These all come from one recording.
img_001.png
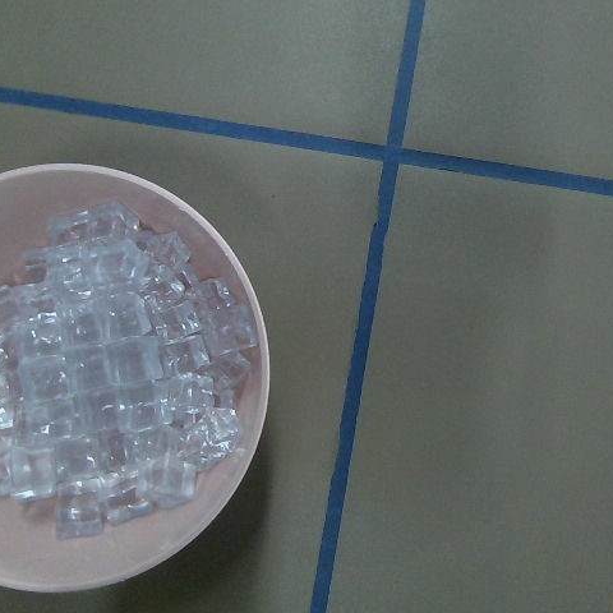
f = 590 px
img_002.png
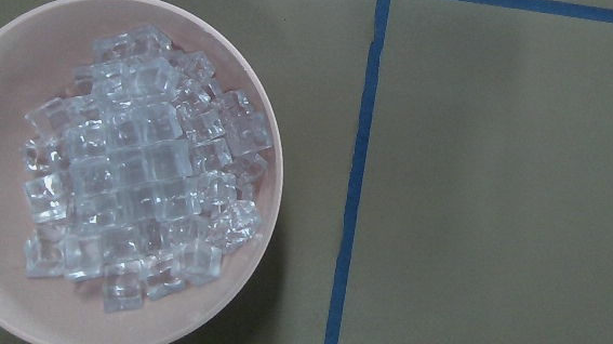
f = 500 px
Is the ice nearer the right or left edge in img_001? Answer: left
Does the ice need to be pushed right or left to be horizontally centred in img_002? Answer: right
